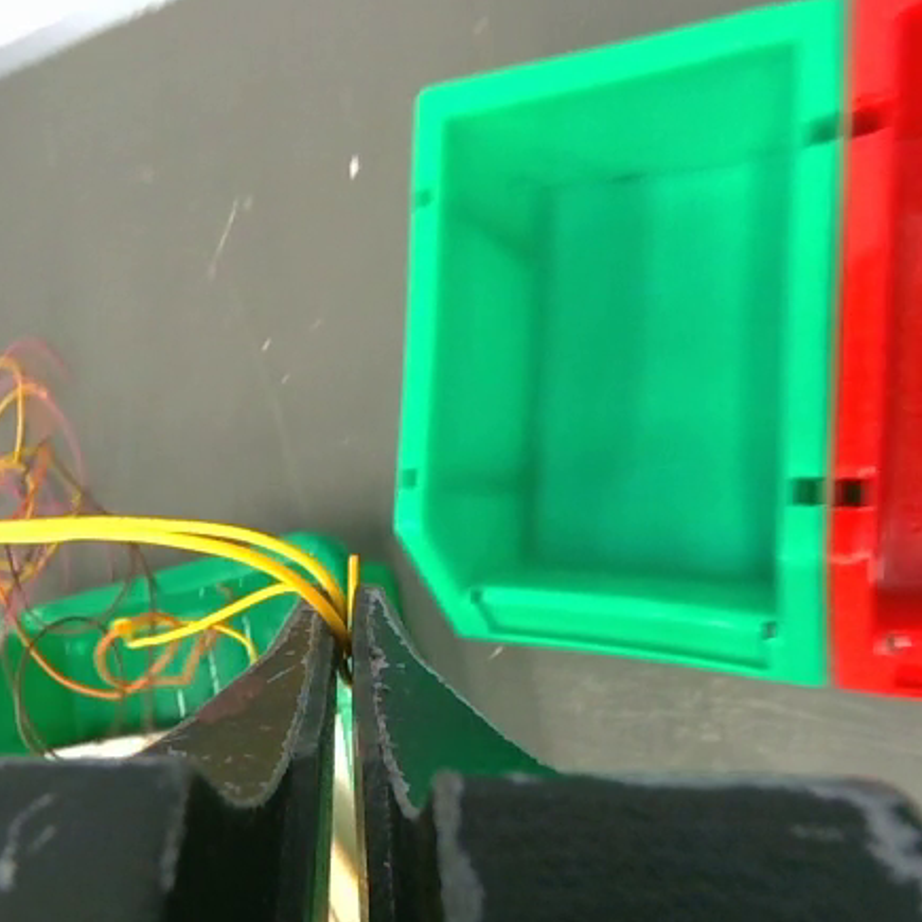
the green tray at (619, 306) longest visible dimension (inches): 7.1
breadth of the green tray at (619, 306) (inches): 4.6
